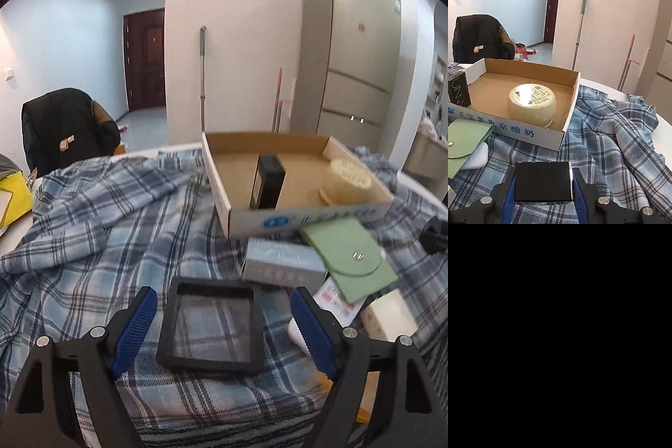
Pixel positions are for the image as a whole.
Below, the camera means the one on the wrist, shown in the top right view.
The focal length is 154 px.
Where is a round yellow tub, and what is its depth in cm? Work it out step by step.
Pixel: (532, 104)
Opposite edges: (510, 99), (555, 108)
Span in pixels = sqrt((555 - 510)^2 + (108 - 99)^2) = 46 px
Real span ≈ 6.3 cm
Distance from the camera = focal length * real span / span in pixels = 154 * 6.3 / 46 = 21.1 cm
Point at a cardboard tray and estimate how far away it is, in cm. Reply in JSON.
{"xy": [498, 124], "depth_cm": 20.3}
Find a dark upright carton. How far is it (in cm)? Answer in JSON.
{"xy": [458, 91], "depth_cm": 22.6}
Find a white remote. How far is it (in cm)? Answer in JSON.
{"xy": [477, 158], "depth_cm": 16.3}
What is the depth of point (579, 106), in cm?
28.5
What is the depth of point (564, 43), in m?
1.352
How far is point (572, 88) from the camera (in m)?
0.323
